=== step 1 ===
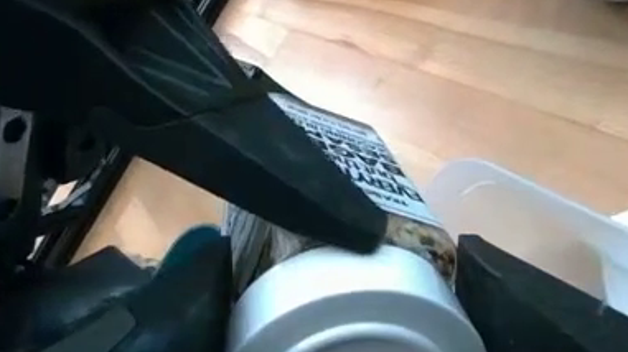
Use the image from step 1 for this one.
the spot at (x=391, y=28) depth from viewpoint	0.410 metres.
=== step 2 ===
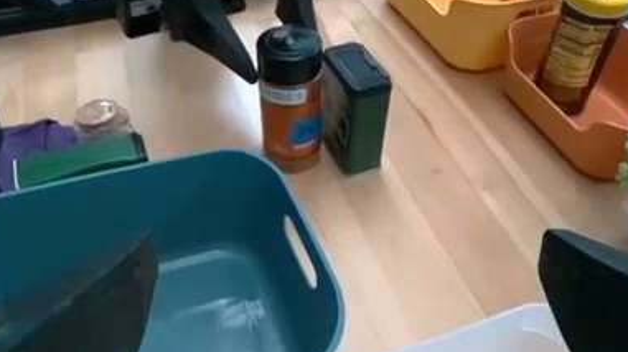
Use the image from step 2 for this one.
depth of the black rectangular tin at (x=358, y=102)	0.367 metres.
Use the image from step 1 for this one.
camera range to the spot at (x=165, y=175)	0.592 metres.
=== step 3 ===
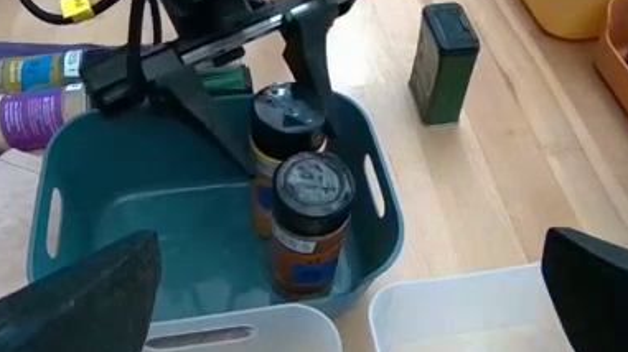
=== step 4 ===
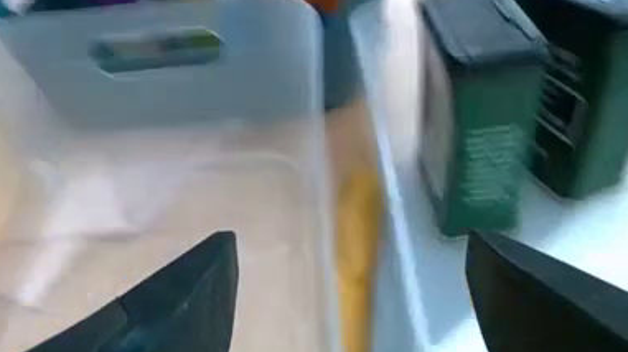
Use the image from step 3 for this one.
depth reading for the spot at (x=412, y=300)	0.300 metres.
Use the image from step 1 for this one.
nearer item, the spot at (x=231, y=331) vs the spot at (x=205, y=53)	The spot at (x=231, y=331).
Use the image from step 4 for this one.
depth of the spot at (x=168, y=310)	0.072 metres.
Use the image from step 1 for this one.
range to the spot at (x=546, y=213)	0.266 metres.
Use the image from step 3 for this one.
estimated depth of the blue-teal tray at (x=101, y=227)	0.376 metres.
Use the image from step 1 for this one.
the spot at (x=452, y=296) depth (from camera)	0.089 metres.
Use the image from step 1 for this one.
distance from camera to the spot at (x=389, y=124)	0.371 metres.
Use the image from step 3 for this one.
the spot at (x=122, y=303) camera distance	0.089 metres.
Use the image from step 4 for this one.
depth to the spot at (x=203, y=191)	0.254 metres.
